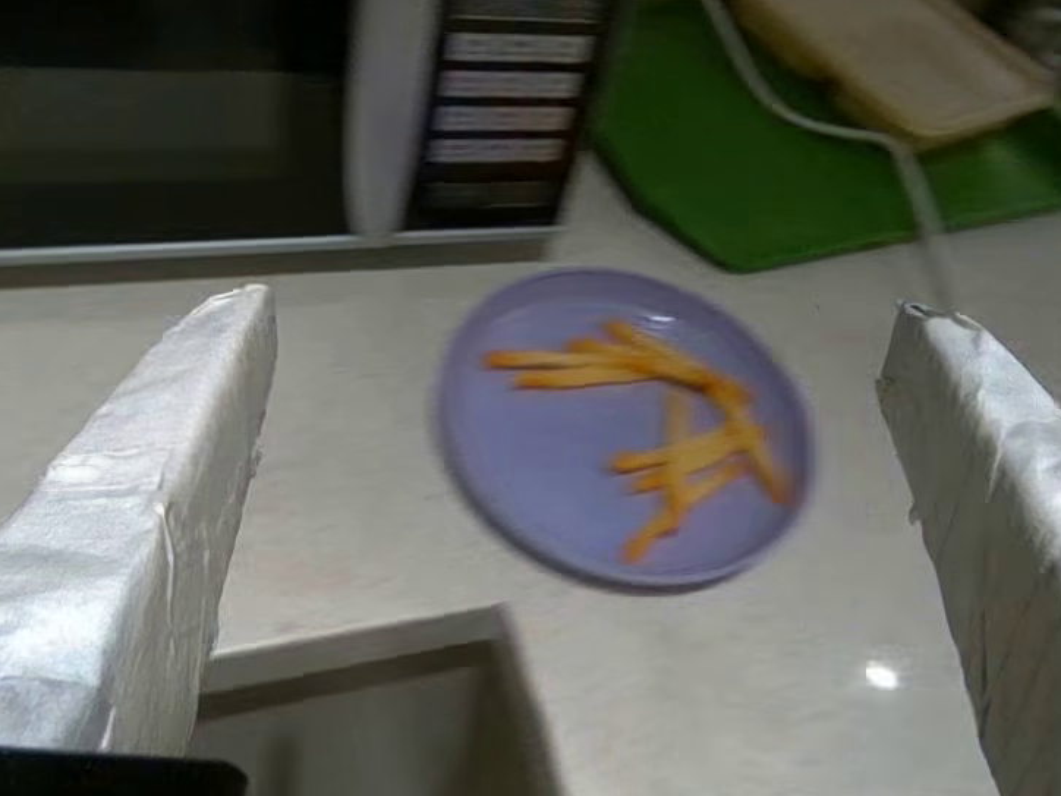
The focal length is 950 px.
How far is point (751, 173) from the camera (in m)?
0.62
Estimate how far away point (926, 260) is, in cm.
59.5
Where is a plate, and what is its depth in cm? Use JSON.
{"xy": [532, 441], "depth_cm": 45.9}
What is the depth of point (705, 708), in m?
0.41
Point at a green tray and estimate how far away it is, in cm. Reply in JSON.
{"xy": [774, 195], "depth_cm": 61.0}
